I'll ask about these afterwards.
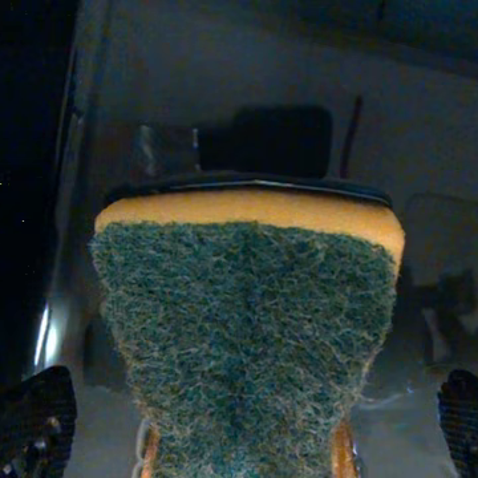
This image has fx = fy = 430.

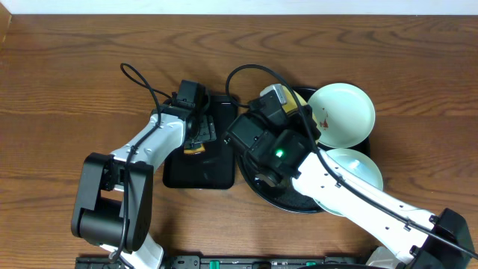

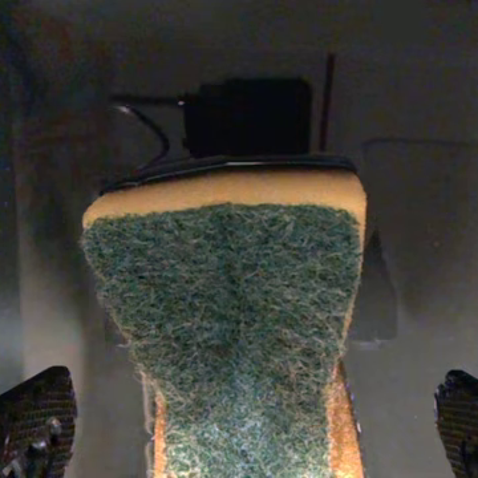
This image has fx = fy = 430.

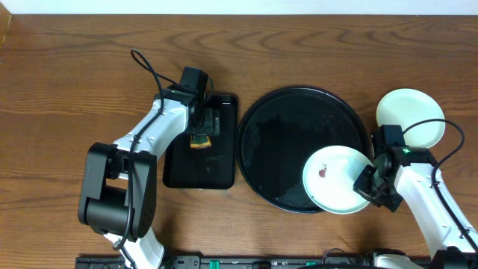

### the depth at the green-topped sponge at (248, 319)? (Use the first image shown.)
7.9 cm

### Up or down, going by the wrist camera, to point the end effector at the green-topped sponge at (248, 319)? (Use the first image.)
up

